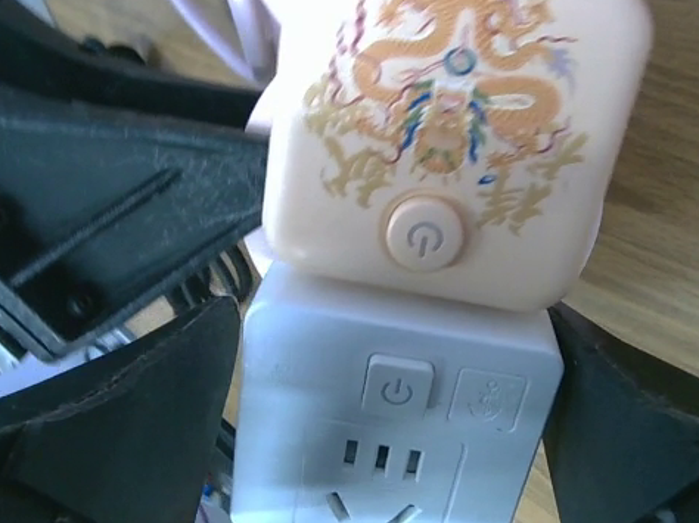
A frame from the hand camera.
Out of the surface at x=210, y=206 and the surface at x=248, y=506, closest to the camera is the surface at x=248, y=506.
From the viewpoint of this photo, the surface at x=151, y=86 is 18.0 cm away.
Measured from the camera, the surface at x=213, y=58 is 28.5 cm away.
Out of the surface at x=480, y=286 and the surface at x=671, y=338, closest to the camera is the surface at x=480, y=286.
